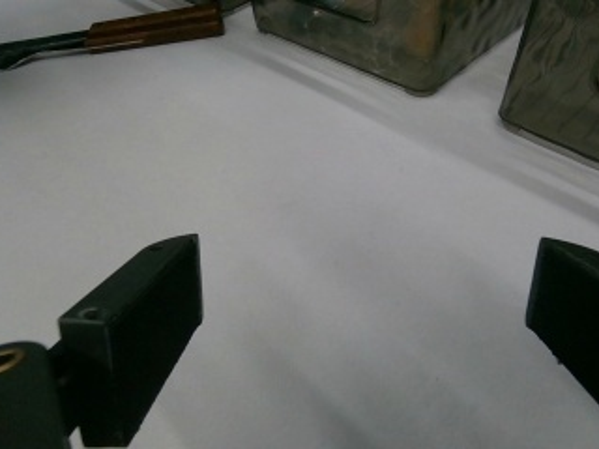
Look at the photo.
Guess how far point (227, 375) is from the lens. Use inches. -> I'd say 5.3 inches.
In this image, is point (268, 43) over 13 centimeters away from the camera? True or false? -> true
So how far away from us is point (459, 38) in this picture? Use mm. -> Depth: 208 millimeters.
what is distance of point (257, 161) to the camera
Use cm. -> It's roughly 20.1 centimeters from the lens.
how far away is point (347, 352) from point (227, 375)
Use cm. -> Best guess: 4.0 centimeters.
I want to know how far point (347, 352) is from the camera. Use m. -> That's 0.134 meters.
